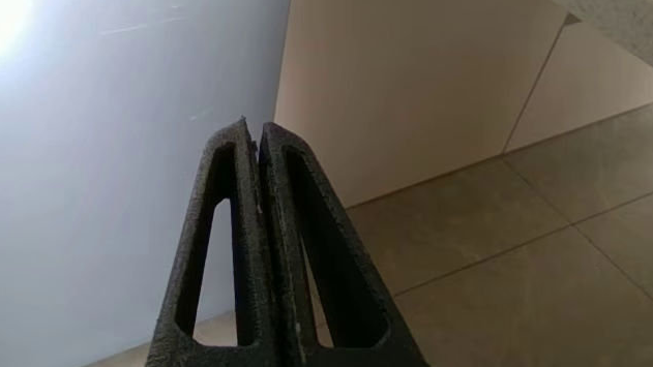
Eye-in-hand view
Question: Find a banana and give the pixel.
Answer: Not found

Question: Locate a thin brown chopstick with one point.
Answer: Not in frame

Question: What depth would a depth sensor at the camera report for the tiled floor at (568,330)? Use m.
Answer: Approx. 1.29 metres

